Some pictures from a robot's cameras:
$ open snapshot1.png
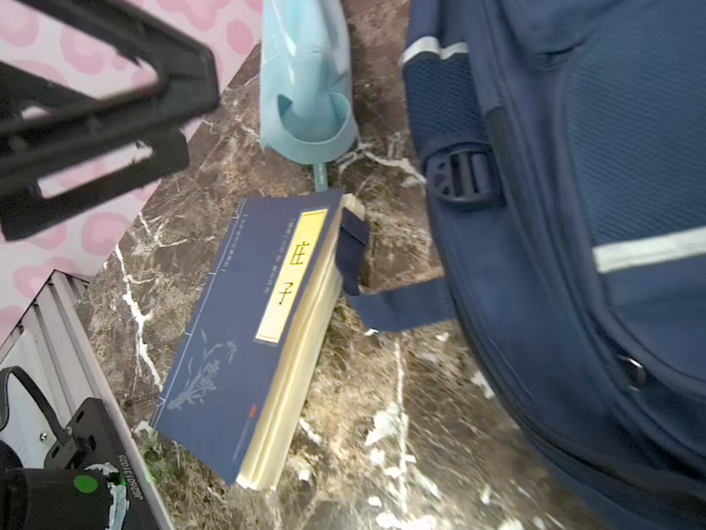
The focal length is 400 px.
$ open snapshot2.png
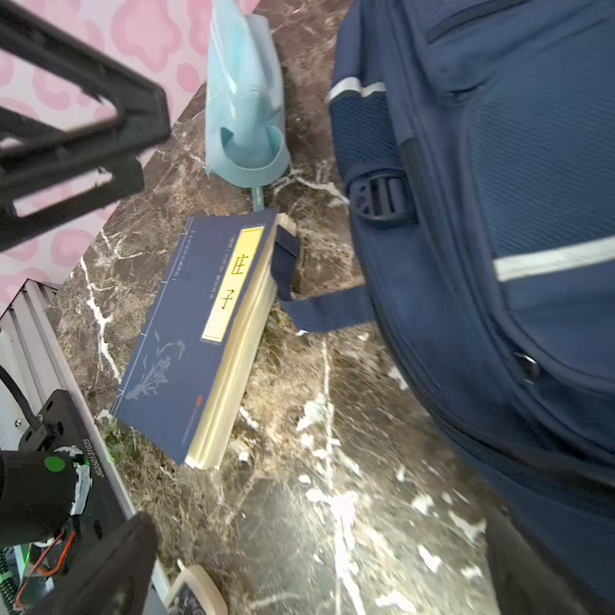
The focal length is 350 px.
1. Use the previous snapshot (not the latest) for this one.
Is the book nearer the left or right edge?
left
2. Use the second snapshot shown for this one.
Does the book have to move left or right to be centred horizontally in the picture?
right
